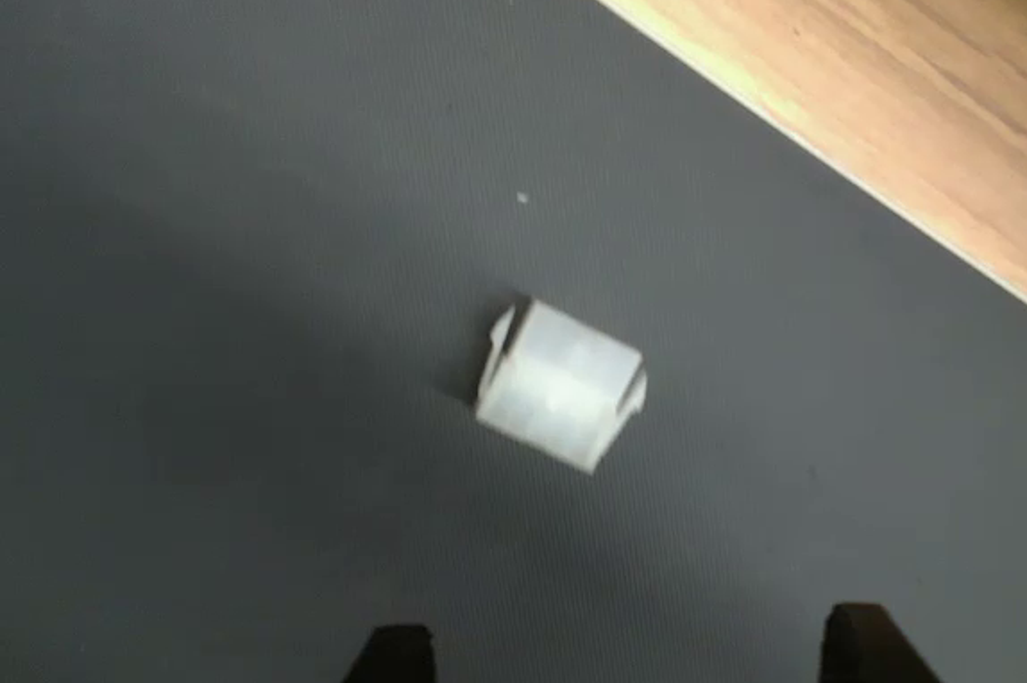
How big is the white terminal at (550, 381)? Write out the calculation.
Actual size ≈ 3.0 cm
Edge pixels: (489, 351), (626, 420)
Size in pixels = √((626 − 489)² + (420 − 351)²) = 153 px
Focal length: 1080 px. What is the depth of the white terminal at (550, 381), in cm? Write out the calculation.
Depth = focal length × actual size ÷ size in pixels = 1080 × 3.0 ÷ 153 = 21.2 cm
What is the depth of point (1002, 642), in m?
0.232
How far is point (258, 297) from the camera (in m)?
0.211
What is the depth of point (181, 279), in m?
0.209
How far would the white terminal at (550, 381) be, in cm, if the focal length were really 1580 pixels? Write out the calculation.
Depth = focal length × actual size ÷ size in pixels = 1580 × 3.0 ÷ 153 = 31.0 cm
